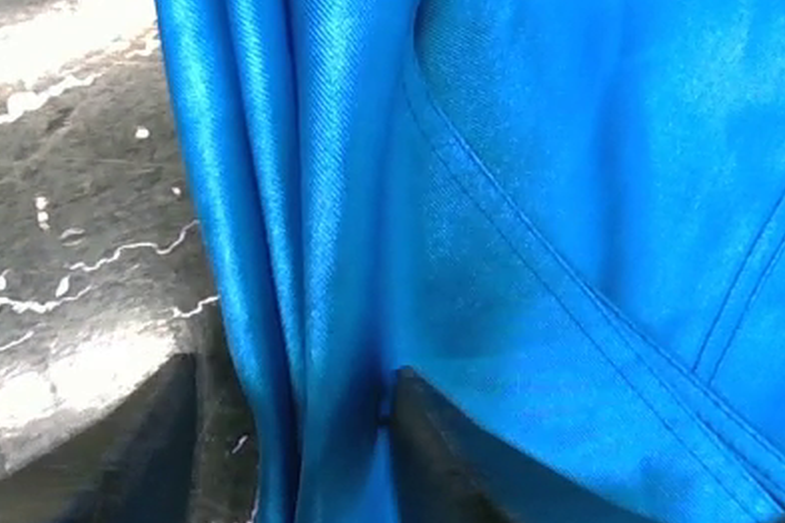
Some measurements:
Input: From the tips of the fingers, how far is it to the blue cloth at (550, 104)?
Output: 7.6 cm
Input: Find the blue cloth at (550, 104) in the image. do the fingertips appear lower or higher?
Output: lower
